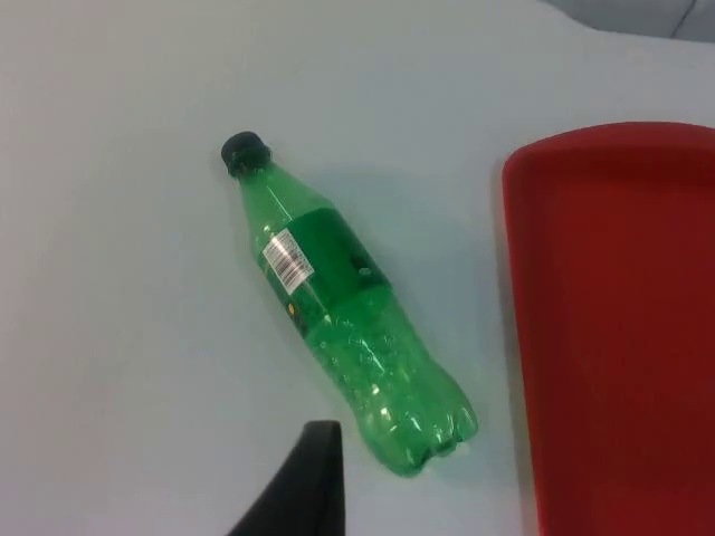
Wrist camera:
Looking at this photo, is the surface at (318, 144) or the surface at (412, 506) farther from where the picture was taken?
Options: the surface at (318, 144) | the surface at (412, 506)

the surface at (318, 144)

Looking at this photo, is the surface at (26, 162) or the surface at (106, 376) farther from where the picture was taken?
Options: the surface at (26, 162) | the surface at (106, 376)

the surface at (26, 162)

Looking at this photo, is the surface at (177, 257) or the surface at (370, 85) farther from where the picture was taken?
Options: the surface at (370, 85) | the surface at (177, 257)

the surface at (370, 85)

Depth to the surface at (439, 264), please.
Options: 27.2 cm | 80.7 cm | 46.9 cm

46.9 cm

